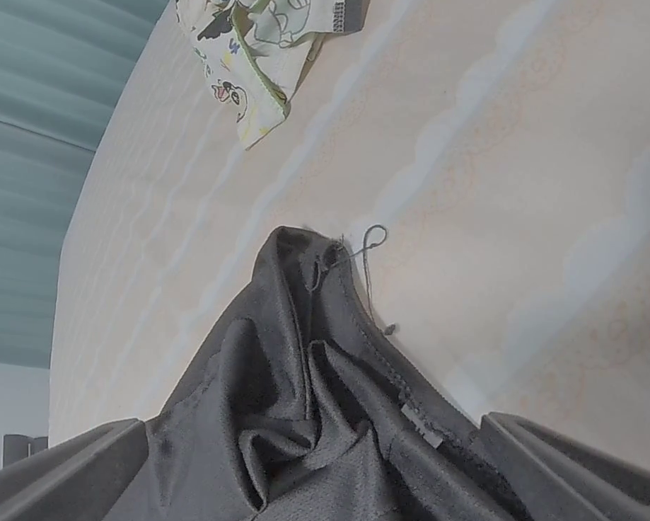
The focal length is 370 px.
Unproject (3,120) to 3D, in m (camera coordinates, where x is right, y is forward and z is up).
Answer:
(-1.297, 1.098, 0.554)

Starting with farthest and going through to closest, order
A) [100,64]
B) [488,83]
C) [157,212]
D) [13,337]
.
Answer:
[13,337] → [100,64] → [157,212] → [488,83]

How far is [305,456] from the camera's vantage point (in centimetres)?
13.8

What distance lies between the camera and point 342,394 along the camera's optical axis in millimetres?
141

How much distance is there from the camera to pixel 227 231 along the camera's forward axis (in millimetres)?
253

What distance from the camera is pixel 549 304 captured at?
0.339 ft

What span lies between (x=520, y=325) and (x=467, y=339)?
0.02 metres

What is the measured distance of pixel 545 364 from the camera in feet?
0.33

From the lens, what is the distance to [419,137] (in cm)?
15.2

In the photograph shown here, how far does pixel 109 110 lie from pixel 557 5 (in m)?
1.65

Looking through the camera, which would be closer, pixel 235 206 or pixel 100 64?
pixel 235 206

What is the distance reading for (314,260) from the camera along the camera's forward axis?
16.7 cm

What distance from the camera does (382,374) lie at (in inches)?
5.26

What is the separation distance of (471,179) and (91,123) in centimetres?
166.3

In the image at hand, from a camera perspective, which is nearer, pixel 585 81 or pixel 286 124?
pixel 585 81

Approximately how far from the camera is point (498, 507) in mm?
87

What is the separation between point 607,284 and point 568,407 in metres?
0.04

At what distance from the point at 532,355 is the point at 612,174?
61 mm

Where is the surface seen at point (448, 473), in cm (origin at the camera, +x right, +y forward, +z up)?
(3.8, 10.1, -6.4)

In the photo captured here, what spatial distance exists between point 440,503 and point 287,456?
0.209ft

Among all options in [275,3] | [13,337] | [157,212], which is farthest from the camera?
[13,337]

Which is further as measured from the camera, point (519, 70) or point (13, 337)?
point (13, 337)

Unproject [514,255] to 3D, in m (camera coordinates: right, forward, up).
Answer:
(0.063, 0.114, 0.001)
